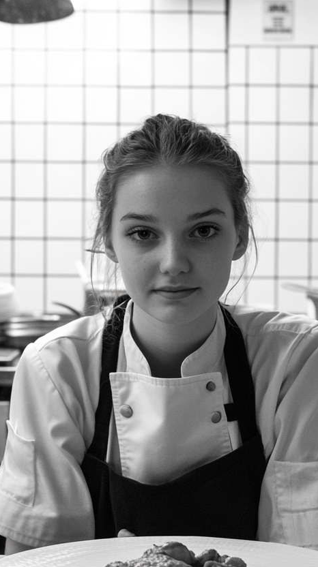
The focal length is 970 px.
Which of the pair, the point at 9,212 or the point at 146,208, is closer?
the point at 146,208

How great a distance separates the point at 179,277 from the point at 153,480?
0.26m

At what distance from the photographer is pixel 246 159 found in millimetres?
2968

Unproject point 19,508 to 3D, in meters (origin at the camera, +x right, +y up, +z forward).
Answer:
(-0.16, -0.26, 1.11)

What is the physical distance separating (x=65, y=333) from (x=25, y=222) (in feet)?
5.89

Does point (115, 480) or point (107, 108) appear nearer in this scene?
point (115, 480)

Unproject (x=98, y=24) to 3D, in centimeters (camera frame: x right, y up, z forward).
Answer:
(-18, 78, 296)

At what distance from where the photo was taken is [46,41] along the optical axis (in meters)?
2.97

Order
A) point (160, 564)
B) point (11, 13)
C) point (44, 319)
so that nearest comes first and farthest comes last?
point (160, 564) < point (11, 13) < point (44, 319)

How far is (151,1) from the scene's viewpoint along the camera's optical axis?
2.96 metres

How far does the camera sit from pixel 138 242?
3.75 ft

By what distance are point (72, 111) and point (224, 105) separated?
464mm

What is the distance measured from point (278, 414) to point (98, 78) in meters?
2.00

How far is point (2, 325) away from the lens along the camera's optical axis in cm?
261

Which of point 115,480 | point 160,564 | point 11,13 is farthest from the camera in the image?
point 11,13

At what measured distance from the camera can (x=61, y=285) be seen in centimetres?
301

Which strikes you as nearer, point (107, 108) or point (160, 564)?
point (160, 564)

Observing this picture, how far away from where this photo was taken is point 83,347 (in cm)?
124

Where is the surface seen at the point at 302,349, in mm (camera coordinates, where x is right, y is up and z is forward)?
(180, -82, 1212)

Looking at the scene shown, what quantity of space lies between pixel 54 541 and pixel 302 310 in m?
1.95

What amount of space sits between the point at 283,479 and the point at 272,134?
1.97m

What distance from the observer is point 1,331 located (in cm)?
259

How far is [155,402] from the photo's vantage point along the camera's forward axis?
1.17m
